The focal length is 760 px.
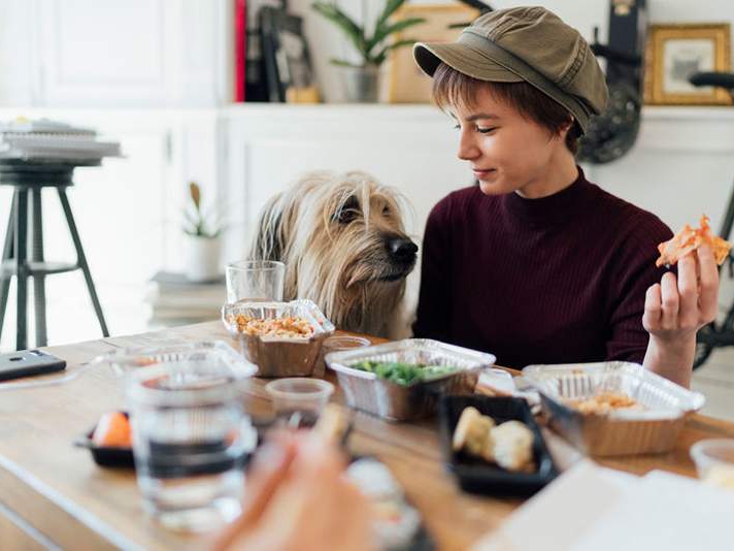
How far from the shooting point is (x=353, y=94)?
3.75 metres

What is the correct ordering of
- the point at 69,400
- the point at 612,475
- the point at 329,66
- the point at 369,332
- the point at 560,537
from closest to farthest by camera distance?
1. the point at 560,537
2. the point at 612,475
3. the point at 69,400
4. the point at 369,332
5. the point at 329,66

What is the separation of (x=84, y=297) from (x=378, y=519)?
423cm

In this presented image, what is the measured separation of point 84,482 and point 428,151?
2.80 meters

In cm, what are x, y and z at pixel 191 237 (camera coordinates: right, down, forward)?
(-83, -18, 359)

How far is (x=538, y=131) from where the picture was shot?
1.64 m

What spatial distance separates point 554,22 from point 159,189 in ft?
10.2

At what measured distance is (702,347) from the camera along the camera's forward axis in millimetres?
2773

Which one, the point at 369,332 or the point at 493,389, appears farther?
the point at 369,332

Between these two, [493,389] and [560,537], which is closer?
[560,537]

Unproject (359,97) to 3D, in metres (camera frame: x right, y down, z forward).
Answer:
(-0.04, -0.88, 3.73)

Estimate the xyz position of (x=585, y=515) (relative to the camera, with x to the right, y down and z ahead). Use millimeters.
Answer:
(230, 252, 794)

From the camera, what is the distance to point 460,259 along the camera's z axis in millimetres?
1976

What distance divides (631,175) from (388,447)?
242cm

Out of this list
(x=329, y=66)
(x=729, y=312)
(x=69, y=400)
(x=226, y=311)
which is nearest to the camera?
(x=69, y=400)

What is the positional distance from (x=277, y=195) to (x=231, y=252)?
213 cm

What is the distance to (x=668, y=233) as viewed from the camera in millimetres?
1717

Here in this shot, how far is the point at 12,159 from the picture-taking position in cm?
280

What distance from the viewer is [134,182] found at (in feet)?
14.1

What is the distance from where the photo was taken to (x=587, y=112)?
1.64m

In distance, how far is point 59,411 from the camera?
116 cm

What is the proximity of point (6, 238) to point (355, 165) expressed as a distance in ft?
5.22

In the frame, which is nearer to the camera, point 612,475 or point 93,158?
point 612,475
